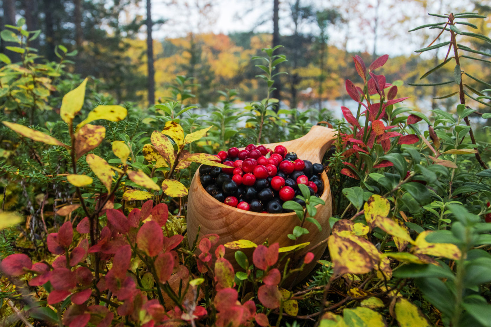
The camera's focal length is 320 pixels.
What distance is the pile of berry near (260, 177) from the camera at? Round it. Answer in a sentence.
Relative to the camera, the pile of berry near (260, 177) sits at a depth of 10 inches.
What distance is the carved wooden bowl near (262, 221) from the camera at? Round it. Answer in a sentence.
Relative to the camera, the carved wooden bowl near (262, 221) sits at a depth of 8 inches.
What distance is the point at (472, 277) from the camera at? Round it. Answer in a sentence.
Relative to the camera, the point at (472, 277) sits at a depth of 5 inches.
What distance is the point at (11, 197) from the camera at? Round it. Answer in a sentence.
Relative to the camera, the point at (11, 197) sits at a depth of 13 inches.
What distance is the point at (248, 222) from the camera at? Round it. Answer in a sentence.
Relative to the camera, the point at (248, 222) sits at a depth of 8 inches.
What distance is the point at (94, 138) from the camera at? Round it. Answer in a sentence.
Relative to the camera, the point at (94, 138) sits at a depth of 6 inches.
